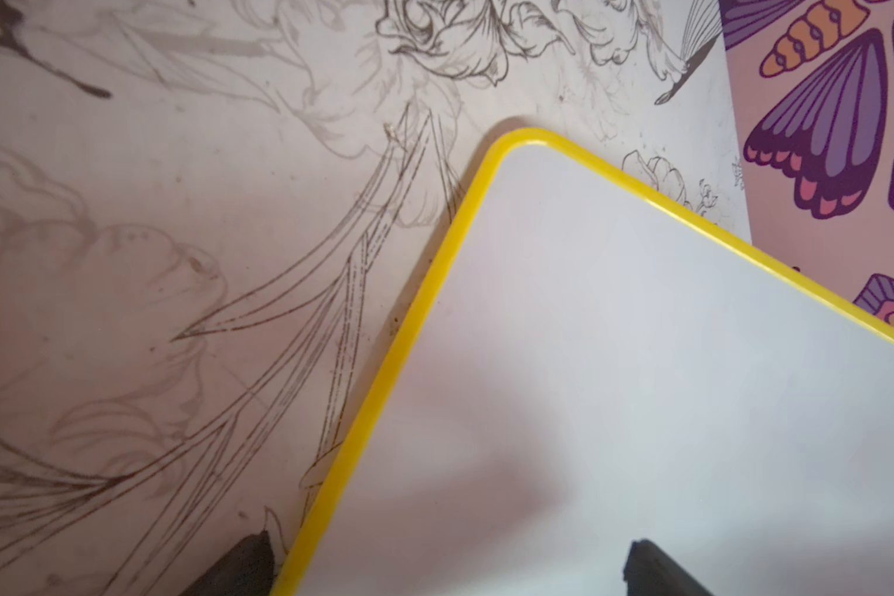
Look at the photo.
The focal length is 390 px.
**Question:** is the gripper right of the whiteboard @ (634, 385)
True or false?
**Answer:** false

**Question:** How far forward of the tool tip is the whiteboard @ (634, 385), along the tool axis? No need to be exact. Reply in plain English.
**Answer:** Only counting the approach direction, the whiteboard @ (634, 385) is forward of the fingertip plane by 4 centimetres.

